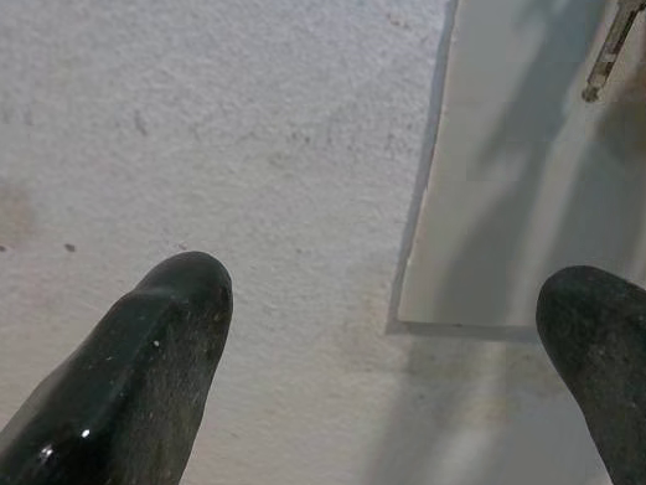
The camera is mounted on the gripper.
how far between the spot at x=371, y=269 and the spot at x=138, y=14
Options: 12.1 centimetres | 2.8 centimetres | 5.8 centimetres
12.1 centimetres
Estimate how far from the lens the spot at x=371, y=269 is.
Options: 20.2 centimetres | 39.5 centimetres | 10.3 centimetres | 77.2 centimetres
20.2 centimetres
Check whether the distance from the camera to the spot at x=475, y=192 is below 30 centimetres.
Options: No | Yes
Yes
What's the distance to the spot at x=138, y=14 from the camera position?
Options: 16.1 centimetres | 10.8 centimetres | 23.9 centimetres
16.1 centimetres
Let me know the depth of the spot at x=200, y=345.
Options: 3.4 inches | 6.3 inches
3.4 inches
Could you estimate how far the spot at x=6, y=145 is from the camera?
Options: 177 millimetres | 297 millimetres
177 millimetres
